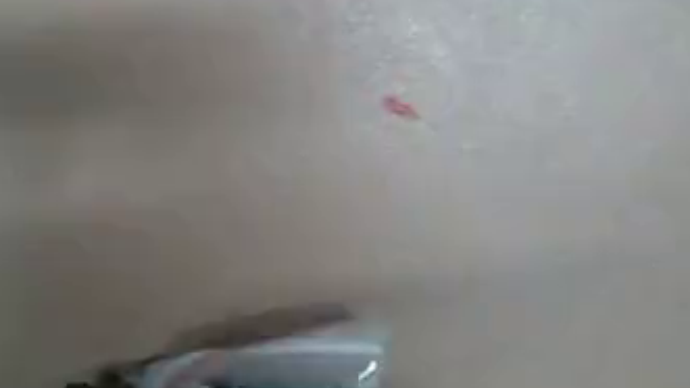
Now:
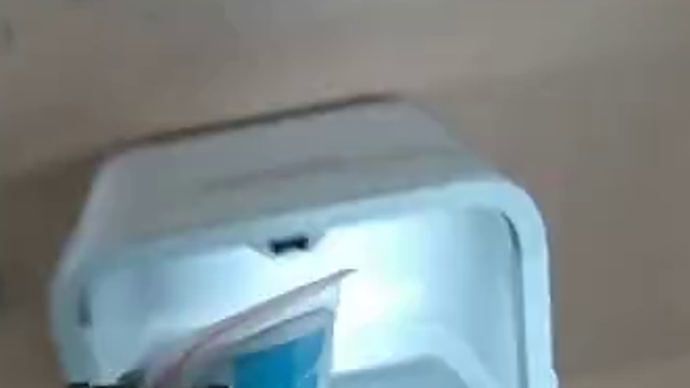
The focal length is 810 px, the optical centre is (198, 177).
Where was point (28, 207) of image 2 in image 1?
out of view
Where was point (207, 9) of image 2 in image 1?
out of view
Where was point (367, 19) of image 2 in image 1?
out of view
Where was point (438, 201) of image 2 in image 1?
out of view
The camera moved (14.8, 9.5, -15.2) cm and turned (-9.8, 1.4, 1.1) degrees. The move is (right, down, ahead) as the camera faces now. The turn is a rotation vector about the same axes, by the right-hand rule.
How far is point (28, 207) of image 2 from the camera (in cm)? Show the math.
Match in image 1: out of view, so can't triangulate
Estimated depth ≈ 36.3 cm
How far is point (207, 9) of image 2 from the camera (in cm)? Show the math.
Match in image 1: out of view, so can't triangulate
Estimated depth ≈ 33.6 cm
